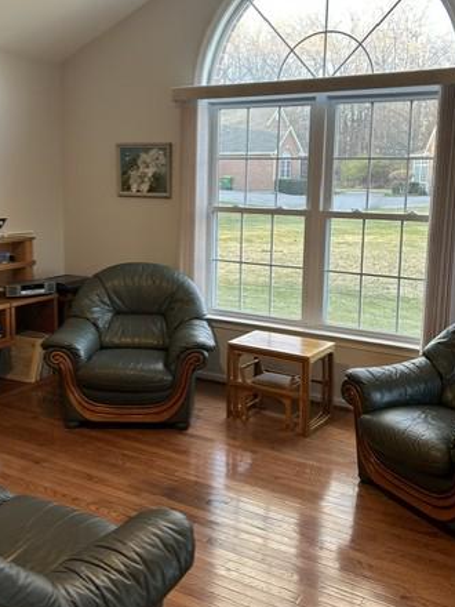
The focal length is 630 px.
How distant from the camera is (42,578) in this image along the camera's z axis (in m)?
1.60

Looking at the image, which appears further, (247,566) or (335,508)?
(335,508)

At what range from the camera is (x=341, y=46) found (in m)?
4.41

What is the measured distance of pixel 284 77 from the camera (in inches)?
182

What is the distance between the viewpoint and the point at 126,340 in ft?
14.9

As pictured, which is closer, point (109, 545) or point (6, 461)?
point (109, 545)

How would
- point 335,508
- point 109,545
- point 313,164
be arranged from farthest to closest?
point 313,164, point 335,508, point 109,545

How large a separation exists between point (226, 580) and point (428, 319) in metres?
2.25

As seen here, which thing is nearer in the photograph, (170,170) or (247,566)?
(247,566)

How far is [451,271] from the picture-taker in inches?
161

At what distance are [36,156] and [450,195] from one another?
135 inches

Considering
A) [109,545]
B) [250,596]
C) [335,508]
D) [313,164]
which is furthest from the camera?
[313,164]

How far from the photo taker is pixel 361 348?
4.58 m

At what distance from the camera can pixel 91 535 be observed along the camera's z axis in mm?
2193

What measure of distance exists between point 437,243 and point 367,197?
0.68 meters

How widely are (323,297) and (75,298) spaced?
190cm

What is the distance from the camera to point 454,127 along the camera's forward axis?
3921 millimetres

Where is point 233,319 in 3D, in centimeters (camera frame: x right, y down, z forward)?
(5, 12, 511)

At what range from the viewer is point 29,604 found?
151 centimetres

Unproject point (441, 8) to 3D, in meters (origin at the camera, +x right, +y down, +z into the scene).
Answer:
(1.41, -1.93, 4.05)

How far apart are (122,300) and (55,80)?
85.8 inches

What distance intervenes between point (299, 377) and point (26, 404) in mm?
2016

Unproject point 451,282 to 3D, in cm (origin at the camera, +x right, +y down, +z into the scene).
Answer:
(144, -14, 409)
